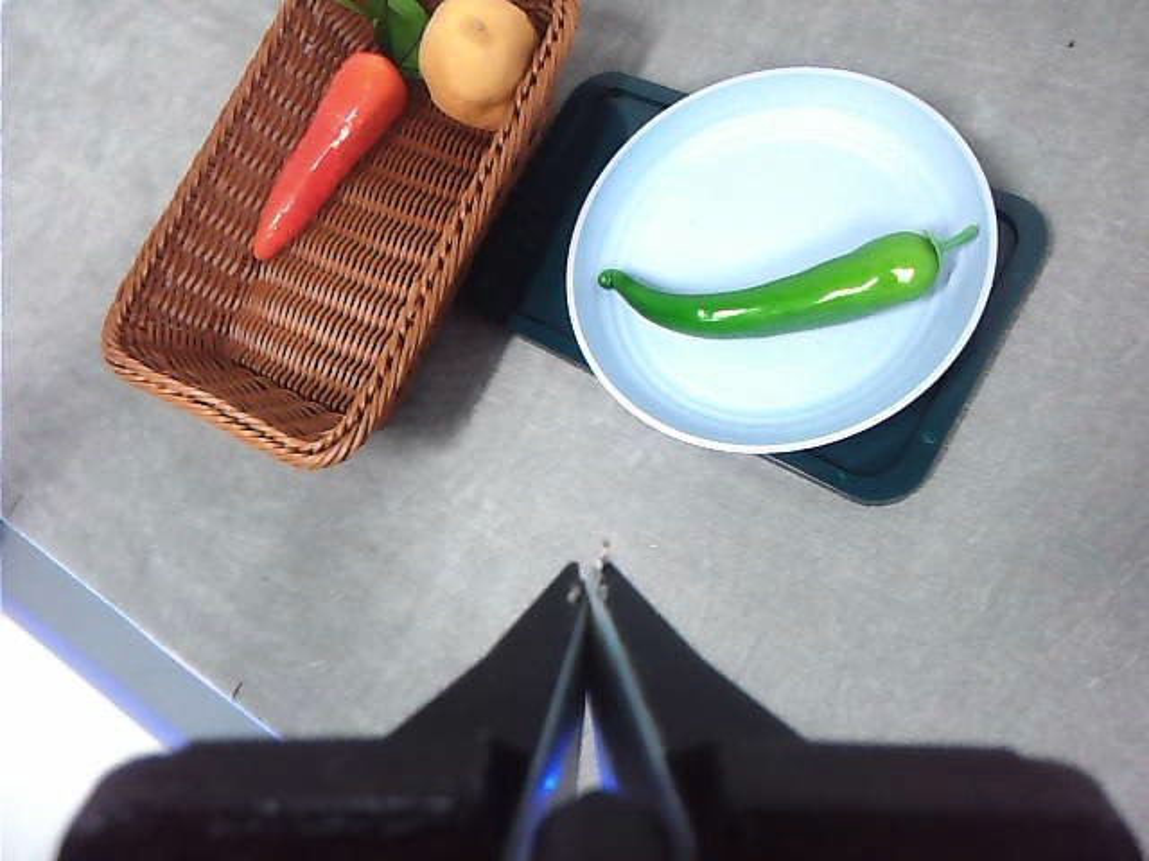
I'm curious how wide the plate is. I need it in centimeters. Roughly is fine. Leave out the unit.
20
